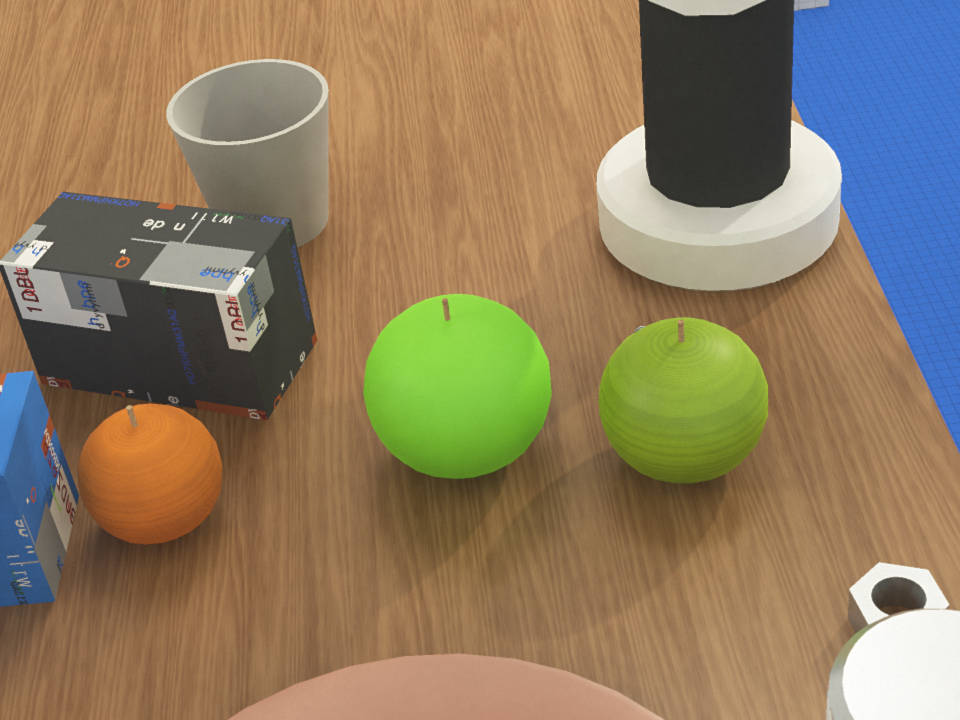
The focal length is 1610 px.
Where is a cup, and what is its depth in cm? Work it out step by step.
Location: (263, 163)
Edges: (183, 153), (328, 153)
Apparent size = 328 − 183 = 145 px
True size ≈ 7.4 cm
Depth = focal length × true size ÷ apparent size = 1610 × 7.4 ÷ 145 = 82.2 cm
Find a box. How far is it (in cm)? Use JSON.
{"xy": [162, 302], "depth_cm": 72.5}
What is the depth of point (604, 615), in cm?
64.3
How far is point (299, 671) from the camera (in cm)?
63.7
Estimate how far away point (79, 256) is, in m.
0.741
